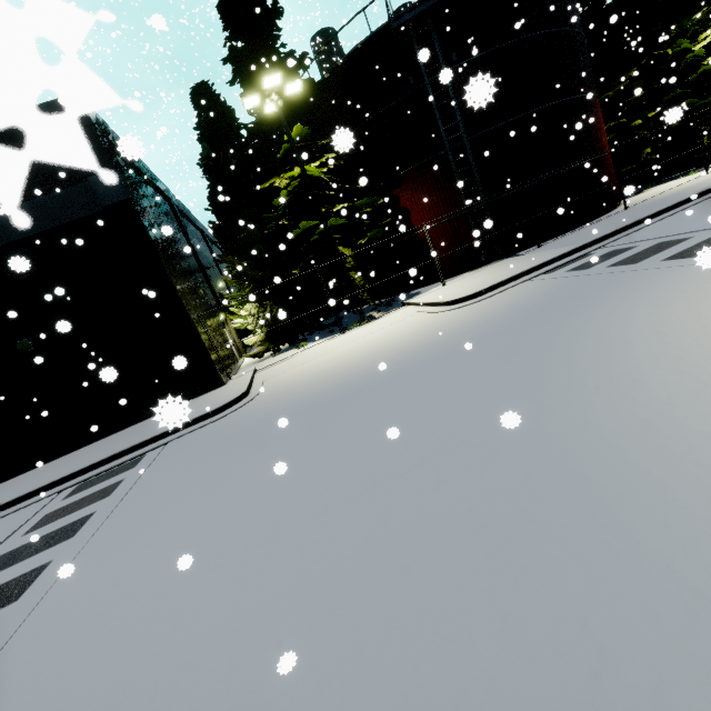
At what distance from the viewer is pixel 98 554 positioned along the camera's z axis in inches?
207

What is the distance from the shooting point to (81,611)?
161 inches

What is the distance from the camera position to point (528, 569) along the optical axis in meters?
2.49

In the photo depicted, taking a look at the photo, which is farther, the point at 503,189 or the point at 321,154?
the point at 503,189

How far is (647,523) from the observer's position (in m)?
2.46

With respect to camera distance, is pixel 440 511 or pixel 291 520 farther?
pixel 291 520

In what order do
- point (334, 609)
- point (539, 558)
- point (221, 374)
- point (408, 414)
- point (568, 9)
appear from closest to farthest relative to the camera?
point (539, 558) → point (334, 609) → point (408, 414) → point (221, 374) → point (568, 9)

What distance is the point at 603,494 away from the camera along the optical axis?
9.29ft

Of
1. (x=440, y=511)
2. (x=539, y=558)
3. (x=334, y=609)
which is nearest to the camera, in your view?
(x=539, y=558)

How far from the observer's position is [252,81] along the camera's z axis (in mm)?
15766

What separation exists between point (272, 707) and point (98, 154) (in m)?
15.8

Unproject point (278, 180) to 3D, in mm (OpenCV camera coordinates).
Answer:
(-3648, -8267, 16797)

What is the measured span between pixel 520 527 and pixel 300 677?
192 cm

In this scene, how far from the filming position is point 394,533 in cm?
331

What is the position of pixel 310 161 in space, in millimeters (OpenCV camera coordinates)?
(-2134, -9194, 16859)

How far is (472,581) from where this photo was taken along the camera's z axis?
8.41ft

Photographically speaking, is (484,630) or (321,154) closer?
(484,630)

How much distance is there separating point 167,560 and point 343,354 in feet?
26.9

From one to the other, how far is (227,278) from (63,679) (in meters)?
17.8

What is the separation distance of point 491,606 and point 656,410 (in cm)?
260

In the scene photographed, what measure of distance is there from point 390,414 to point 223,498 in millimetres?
2870

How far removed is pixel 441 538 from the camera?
3053 millimetres

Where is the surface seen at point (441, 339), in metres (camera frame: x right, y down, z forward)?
(2.18, -0.41, 9.02)
